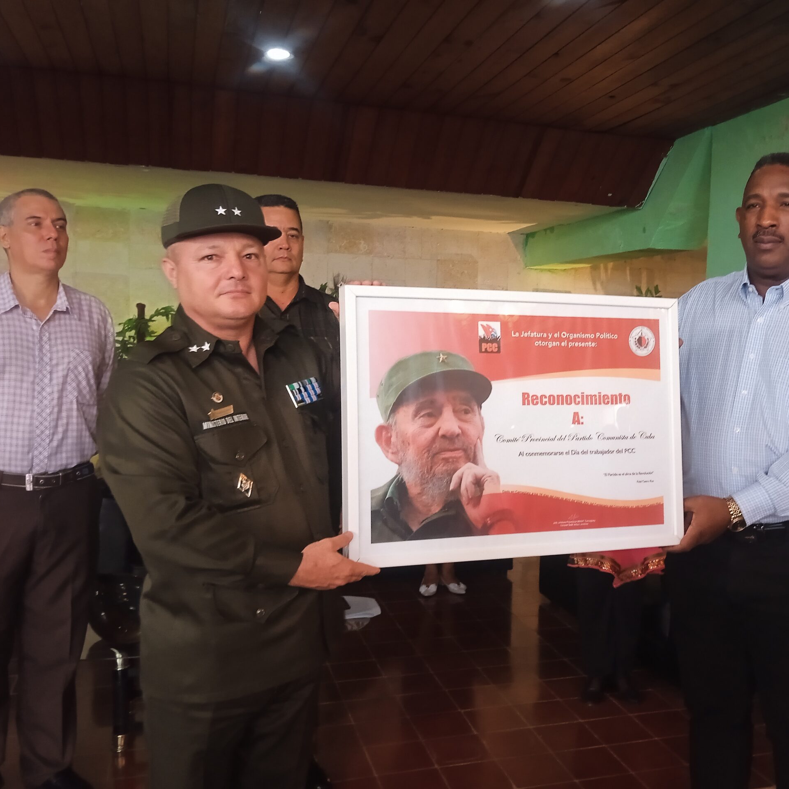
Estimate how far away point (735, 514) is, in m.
1.70
